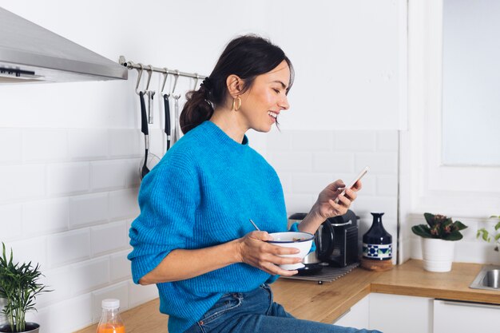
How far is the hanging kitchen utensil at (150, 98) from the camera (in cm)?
230.5
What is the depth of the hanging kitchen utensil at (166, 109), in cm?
238.5
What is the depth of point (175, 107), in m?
2.465
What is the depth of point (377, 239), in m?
2.951
